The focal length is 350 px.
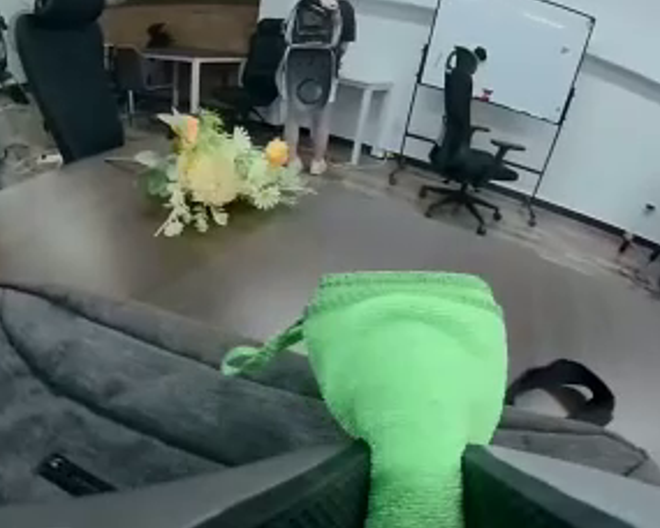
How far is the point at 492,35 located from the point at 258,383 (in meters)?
2.955

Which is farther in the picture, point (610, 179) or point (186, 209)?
point (610, 179)

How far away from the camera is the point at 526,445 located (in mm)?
119

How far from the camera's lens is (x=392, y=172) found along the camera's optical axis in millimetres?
2939

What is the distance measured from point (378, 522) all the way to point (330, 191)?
1.586ft

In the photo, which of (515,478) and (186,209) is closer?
(515,478)

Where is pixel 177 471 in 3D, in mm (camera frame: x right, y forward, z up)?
(-68, 136, -86)

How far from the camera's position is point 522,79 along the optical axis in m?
2.223

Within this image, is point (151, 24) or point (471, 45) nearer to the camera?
point (471, 45)

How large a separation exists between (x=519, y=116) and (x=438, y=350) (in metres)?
3.088

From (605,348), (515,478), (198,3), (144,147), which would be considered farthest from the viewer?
(198,3)

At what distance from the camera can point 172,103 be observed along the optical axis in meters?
4.079

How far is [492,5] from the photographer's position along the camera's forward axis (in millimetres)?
2087

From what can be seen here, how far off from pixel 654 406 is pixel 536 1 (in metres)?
2.929

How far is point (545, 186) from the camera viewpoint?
8.996 ft

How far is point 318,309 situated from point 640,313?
1.523 ft

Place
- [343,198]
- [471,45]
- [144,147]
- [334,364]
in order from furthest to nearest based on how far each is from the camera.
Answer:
[471,45]
[144,147]
[343,198]
[334,364]

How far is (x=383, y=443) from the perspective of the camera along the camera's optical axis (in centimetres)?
9.0

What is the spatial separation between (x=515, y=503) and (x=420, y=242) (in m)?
0.386

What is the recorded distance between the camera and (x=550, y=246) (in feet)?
7.304

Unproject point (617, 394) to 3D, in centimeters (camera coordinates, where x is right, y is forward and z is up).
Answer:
(25.1, 23.3, -12.0)

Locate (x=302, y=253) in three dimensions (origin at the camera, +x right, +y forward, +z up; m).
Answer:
(-0.030, 0.384, 0.011)

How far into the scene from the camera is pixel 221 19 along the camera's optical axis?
348.0 cm
